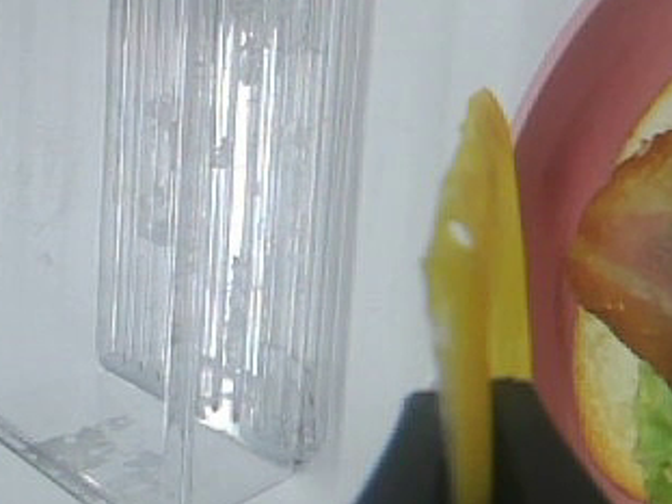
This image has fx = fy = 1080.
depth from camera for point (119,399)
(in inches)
The depth is 15.8 inches.
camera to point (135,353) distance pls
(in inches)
Roughly 15.6 inches from the viewpoint.
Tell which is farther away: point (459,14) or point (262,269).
Point (262,269) is further.
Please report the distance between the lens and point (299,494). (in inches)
12.5 inches or so.
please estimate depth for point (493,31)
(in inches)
10.0 inches.
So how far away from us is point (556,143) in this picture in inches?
Around 8.3 inches.
